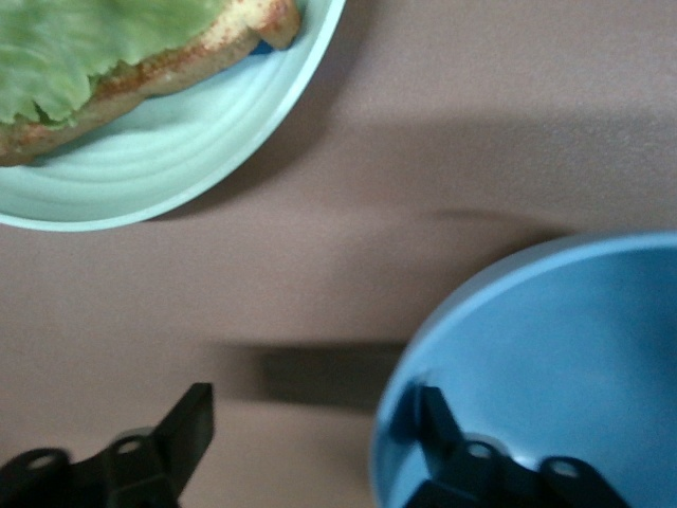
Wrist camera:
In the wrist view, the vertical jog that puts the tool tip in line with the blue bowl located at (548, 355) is 1 inch up.
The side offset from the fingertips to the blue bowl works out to 3 inches right.
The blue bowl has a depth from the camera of 6 inches.
